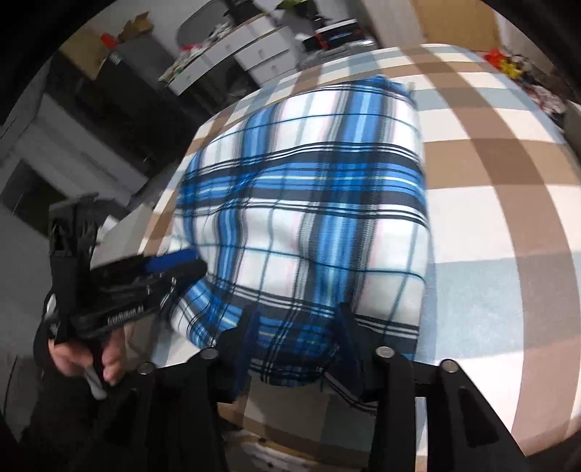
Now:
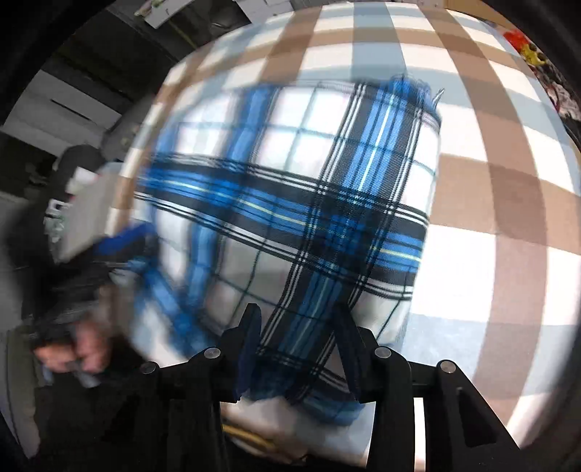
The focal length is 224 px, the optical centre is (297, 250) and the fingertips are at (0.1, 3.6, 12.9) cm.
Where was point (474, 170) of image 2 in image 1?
[458, 146]
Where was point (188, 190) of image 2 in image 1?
[214, 193]
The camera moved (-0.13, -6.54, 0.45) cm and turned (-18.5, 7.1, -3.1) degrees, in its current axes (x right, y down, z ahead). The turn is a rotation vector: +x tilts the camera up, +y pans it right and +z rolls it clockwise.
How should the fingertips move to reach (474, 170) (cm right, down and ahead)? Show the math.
In image 1: (458, 146)
Lens distortion: too large to triangulate
Estimated depth ≈ 11.5 cm
Right of the camera ≈ 12.7 cm
Down from the camera ≈ -5.8 cm
Offset = (right, down, depth) − fingertips = (12.7, -5.8, 11.5) − (0.1, 3.6, 12.9) = (12.6, -9.4, -1.4) cm
Would the fingertips close on that exact spot? no
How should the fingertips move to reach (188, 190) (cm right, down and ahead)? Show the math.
In image 1: (214, 193)
Lens distortion: significant, but it mostly cancels in the depth
With the camera's turn undone = (214, 193) rotated by (18.5, -7.1, 3.1) degrees = (170, 92)
Disparity in y = 92 − 190 = -98 px
Pixels from centre = 92 − 250 = -158 px
Depth = (focal length × move down − pixels from centre × move ahead) / disparity = (224 × (-6.54) − (-158) × 0.45) / (-98) = (-1464.96 − (-71.1)) / (-98) = -1393.86 / (-98) = 14.2 cm
Right of the camera ≈ -7.8 cm
Down from the camera ≈ -4.3 cm
Offset = (right, down, depth) − fingertips = (-7.8, -4.3, 14.2) − (0.1, 3.6, 12.9) = (-7.9, -7.9, 1.3) cm
Would the fingertips close on that exact spot? no
